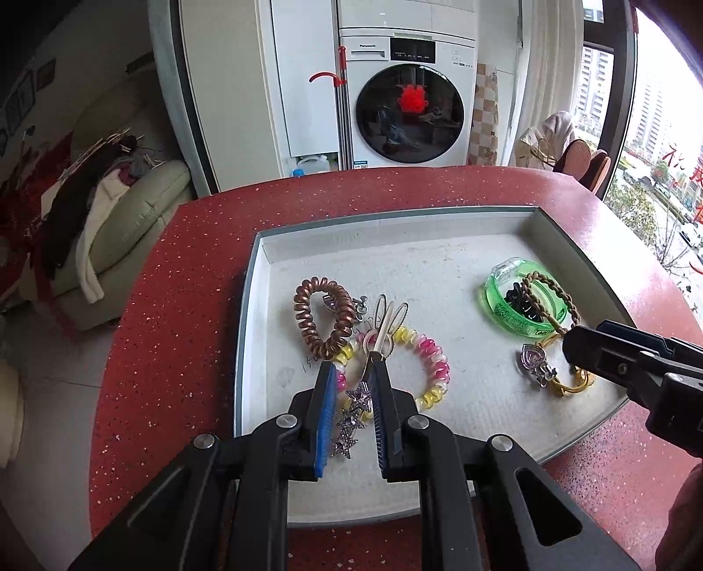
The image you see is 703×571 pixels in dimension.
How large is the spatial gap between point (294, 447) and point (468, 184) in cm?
38.6

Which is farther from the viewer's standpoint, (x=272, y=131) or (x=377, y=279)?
(x=272, y=131)

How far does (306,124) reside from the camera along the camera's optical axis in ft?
3.339

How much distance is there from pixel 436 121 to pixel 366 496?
131.9cm

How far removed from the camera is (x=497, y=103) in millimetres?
950

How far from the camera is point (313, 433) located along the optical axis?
0.075 meters

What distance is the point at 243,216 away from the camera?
1.008 feet

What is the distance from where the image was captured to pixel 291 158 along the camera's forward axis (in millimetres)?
1139

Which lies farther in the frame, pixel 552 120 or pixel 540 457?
pixel 552 120

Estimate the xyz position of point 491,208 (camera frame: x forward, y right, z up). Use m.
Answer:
(0.232, 0.135, 0.091)

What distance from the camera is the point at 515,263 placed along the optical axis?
0.200 metres

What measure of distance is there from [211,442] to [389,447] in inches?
2.15

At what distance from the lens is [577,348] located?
0.099 meters

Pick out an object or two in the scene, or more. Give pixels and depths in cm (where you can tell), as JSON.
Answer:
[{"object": "brown spiral hair tie", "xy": [323, 316]}, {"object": "washing machine", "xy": [408, 97], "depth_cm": 90.6}, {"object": "heart charm", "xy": [534, 358], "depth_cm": 15.5}, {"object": "shallow white tray", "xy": [342, 240], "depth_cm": 23.4}, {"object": "green bangle", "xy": [518, 303]}, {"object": "cream hair clip", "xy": [389, 323], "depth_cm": 18.1}]

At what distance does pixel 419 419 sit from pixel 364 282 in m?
0.146

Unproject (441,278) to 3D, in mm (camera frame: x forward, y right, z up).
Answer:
(215, 71, 18)

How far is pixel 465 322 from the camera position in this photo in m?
0.185

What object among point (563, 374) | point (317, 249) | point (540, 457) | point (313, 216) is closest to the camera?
point (540, 457)
